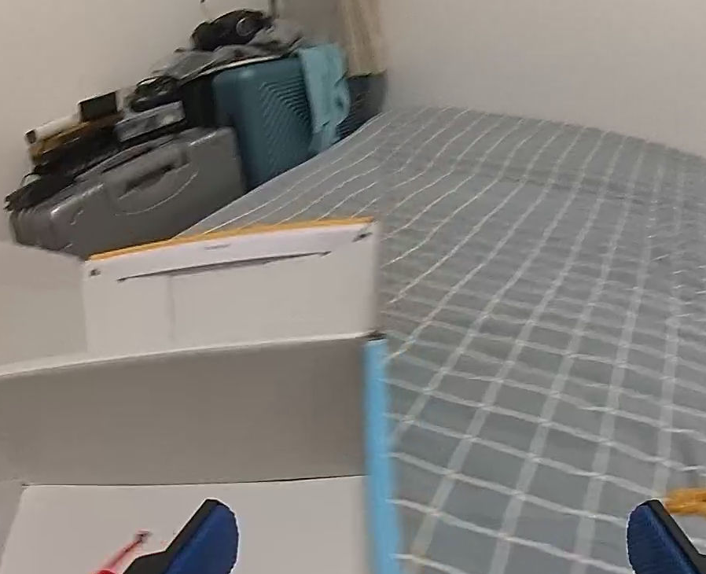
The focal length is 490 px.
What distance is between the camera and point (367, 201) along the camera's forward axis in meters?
0.831

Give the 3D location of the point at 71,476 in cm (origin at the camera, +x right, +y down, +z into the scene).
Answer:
(-23.5, 13.7, 32.2)

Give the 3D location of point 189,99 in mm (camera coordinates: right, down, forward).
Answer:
(-359, -408, 948)

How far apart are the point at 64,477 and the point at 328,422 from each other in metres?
0.238

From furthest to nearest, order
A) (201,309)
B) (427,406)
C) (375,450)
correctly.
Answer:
1. (201,309)
2. (427,406)
3. (375,450)

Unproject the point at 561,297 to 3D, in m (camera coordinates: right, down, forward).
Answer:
(0.236, 0.007, 0.517)

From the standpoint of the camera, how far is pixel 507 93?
3.647 ft

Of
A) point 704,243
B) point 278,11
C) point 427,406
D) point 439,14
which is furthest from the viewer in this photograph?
point 278,11

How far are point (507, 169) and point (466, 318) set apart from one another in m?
0.522

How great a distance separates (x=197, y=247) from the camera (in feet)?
1.632

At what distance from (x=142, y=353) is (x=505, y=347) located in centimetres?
32.3

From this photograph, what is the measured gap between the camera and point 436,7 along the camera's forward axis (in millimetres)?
1099

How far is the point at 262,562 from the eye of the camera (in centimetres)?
26.4

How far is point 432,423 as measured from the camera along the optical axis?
1.171 feet

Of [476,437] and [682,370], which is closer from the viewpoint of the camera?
[476,437]

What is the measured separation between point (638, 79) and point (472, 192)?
54.4 centimetres

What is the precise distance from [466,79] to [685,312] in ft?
2.923

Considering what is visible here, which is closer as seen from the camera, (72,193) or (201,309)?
(201,309)

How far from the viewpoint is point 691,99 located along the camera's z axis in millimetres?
858

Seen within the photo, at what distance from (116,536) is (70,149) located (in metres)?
0.750

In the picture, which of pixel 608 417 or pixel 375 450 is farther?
pixel 608 417

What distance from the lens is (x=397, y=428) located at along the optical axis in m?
0.355

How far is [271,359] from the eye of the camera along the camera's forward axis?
0.261 m
